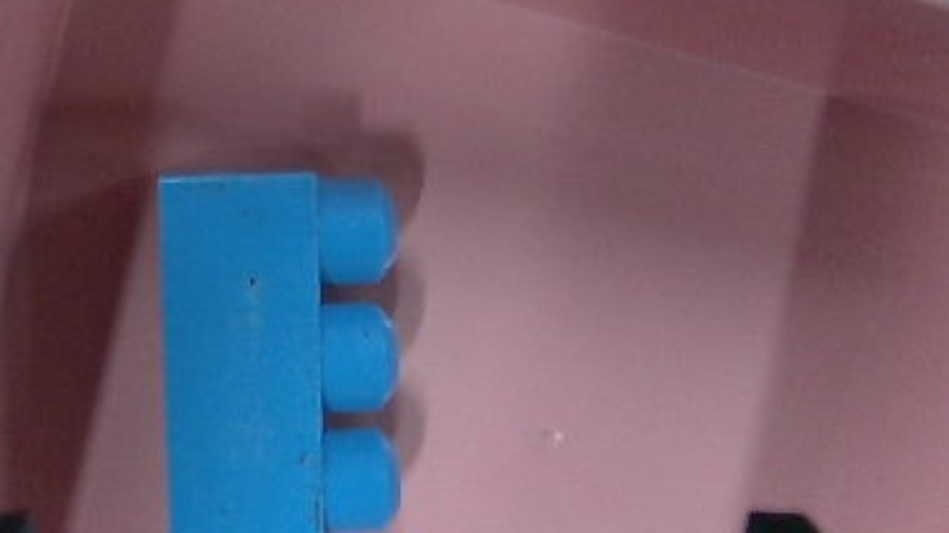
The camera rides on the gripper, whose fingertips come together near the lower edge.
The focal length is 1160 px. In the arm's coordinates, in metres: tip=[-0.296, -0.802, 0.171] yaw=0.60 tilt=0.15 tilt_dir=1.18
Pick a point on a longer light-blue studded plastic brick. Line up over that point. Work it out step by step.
Longer light-blue studded plastic brick: pixel (264, 356)
Going straight down, the gripper lands at: (294, 335)
Error right in the image: about -0.008 m
Error up in the image: about -0.004 m
Image right, in the arm's axes = (cos(yaw), sin(yaw)) = (cos(0.60), sin(0.60)) = (0.825, 0.565)
Image up, in the arm's axes = (-sin(yaw), cos(yaw)) = (-0.565, 0.825)
Move = error right * image right + error up * image up = -0.008 * (0.825, 0.565) + (-0.004) * (-0.565, 0.825) = (-0.004, -0.008) m
Goal = tip + move = (-0.296, -0.802) + (-0.004, -0.008) = (-0.300, -0.810) m
Distance to move = sqrt((-0.004)^2 + (-0.008)^2) = 0.009 m
Lined up already (within 0.02 m)? 0.009 < 0.02, so yes
